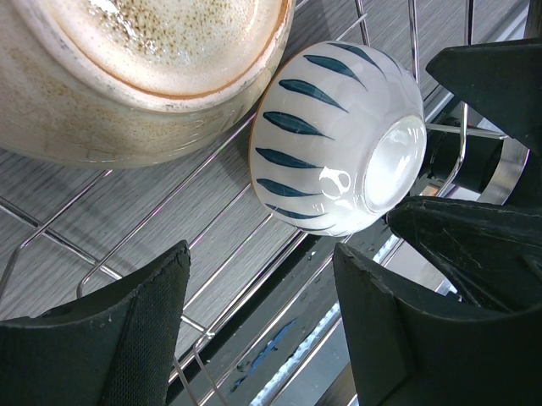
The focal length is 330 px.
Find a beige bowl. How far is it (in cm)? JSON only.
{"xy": [96, 96], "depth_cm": 6.5}
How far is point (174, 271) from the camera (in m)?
0.118
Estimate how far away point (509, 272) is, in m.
0.096
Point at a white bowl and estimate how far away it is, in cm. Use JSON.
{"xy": [337, 139], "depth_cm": 14.8}
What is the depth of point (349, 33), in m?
0.220
